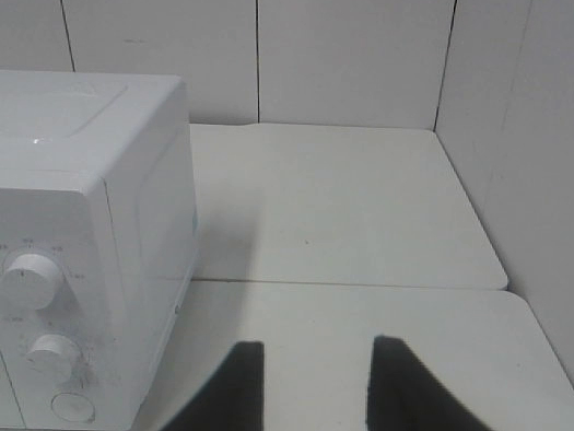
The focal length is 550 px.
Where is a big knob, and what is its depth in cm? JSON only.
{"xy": [32, 281], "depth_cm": 37.7}
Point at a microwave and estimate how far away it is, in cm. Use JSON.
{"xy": [82, 240], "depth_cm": 38.0}
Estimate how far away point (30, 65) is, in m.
1.11
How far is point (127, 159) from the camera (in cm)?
43.8
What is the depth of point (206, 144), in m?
1.07
